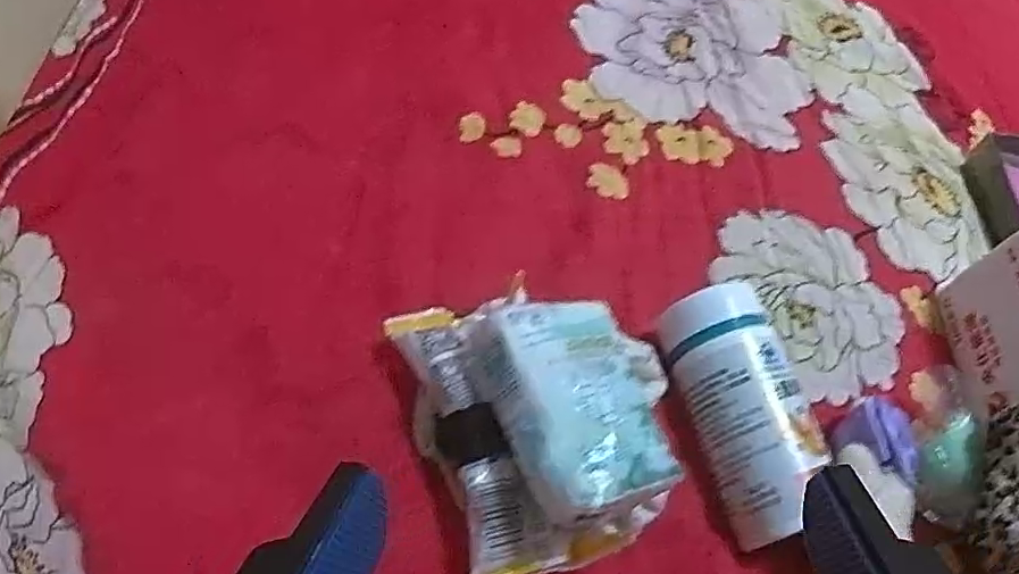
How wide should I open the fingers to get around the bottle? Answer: 0.046 m
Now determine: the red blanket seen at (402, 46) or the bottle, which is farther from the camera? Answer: the red blanket
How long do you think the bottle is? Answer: 0.107 m
